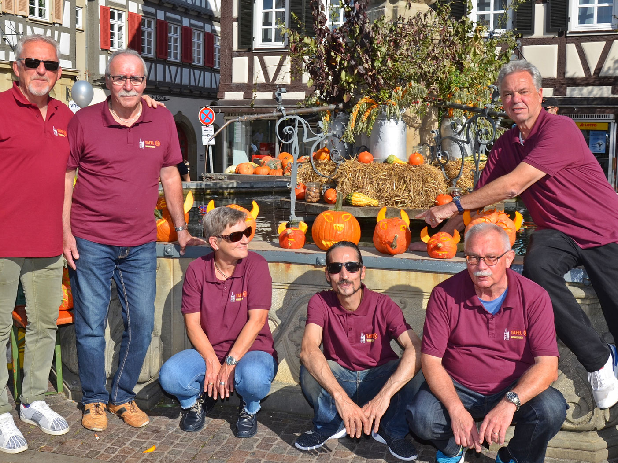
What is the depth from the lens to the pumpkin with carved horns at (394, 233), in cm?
419.5
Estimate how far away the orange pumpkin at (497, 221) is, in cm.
436.7
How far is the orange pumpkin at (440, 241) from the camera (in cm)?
412.5
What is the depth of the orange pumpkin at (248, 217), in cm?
447.3
